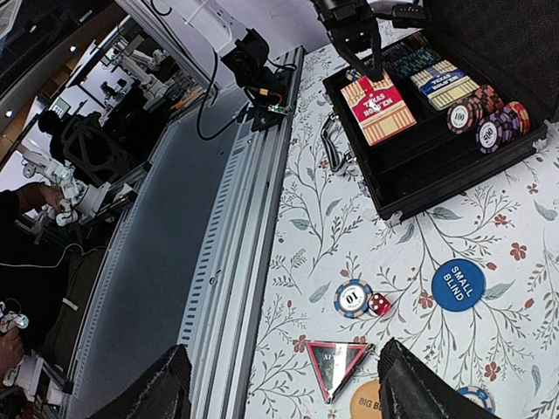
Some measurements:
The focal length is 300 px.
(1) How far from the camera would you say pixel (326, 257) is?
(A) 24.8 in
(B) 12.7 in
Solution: B
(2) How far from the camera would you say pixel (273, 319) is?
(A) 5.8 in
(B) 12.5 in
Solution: B
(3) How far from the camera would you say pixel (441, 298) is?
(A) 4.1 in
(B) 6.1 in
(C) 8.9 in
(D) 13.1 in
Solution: C
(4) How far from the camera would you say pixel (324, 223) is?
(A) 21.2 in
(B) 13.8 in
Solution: B
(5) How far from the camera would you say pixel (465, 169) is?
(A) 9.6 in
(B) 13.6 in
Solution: A
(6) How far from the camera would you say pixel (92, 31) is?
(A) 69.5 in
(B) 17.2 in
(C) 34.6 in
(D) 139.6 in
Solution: D
